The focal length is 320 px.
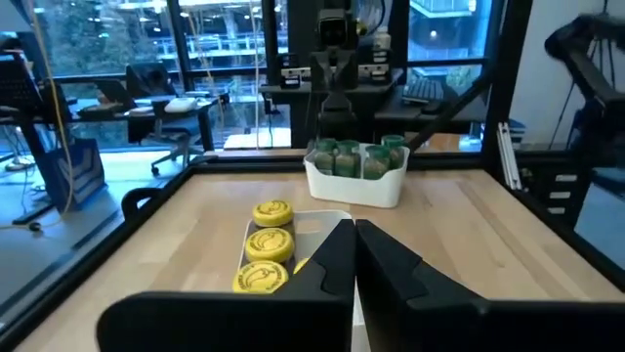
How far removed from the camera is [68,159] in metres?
2.371

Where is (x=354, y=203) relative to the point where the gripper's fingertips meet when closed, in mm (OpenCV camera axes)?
(67, 29, 512)

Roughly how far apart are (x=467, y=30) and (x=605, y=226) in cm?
239.2

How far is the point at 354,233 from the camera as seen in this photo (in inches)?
3.60

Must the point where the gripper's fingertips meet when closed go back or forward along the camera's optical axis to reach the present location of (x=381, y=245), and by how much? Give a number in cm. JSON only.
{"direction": "back", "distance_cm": 2.7}

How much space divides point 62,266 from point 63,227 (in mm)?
540

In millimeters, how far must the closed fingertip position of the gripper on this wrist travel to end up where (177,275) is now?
418

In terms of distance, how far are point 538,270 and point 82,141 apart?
3120 mm

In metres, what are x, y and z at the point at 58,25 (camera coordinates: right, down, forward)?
(-2.513, -1.497, 3.058)

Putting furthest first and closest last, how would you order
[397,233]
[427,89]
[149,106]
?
[149,106] → [427,89] → [397,233]

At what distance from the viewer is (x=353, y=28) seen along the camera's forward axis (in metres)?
0.490

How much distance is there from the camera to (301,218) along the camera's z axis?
1.438ft

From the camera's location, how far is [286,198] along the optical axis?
65.8 cm

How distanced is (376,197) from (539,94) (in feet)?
11.569

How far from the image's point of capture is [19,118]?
6.275 feet

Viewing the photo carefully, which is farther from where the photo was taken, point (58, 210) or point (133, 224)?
point (58, 210)

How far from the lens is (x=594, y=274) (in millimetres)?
419

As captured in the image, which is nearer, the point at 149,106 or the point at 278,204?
the point at 278,204

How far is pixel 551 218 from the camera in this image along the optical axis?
1.778ft

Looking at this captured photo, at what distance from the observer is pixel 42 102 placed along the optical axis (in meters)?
1.896

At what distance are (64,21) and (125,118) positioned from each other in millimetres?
2045

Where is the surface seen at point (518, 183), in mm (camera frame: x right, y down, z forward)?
(425, 8, 657)

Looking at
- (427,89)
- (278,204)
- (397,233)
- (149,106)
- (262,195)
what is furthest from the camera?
(149,106)

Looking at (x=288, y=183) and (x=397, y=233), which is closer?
(x=397, y=233)

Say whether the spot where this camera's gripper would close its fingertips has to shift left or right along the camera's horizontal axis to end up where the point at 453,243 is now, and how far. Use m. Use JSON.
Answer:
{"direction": "right", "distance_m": 0.205}

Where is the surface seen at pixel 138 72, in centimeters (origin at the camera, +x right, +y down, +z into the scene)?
(-157.2, -94.3, 278.3)

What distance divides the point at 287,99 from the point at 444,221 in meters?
0.790
